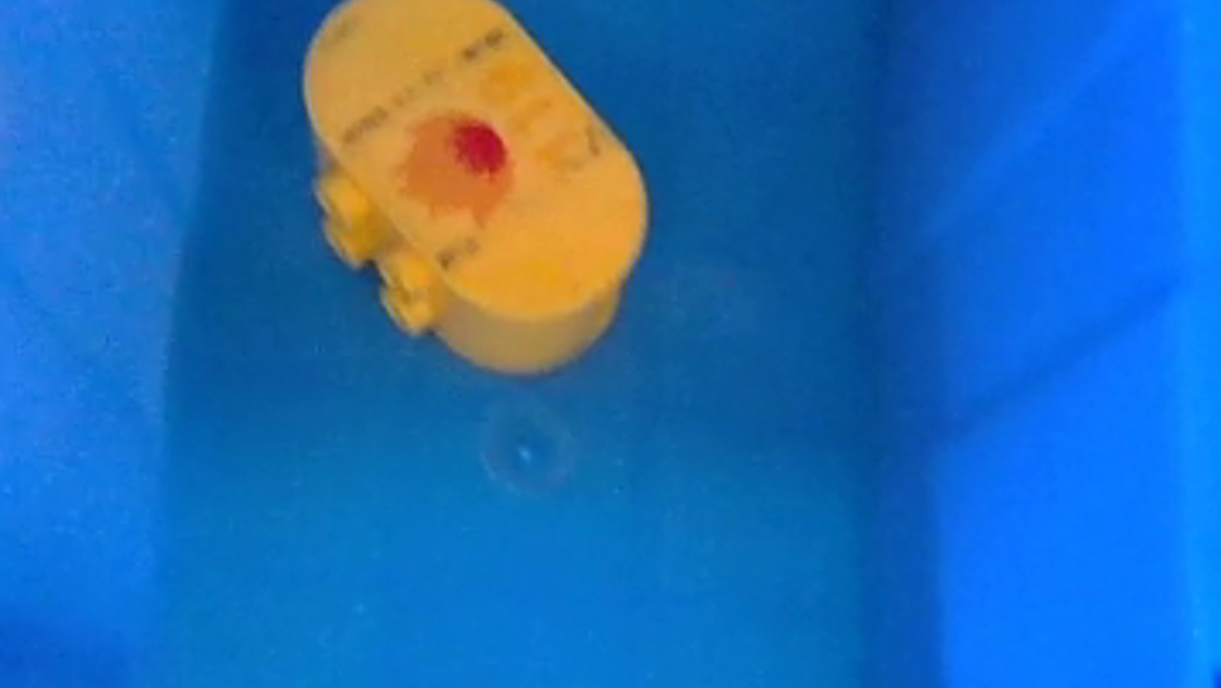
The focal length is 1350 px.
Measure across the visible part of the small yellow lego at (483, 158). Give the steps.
Actual span ≈ 4.9 cm
Edge pixels: (357, 266), (568, 87)
Span in pixels = sqrt((568 - 357)^2 + (266 - 87)^2) = 277 px
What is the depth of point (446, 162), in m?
0.216
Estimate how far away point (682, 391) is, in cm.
24.8
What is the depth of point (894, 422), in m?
0.239
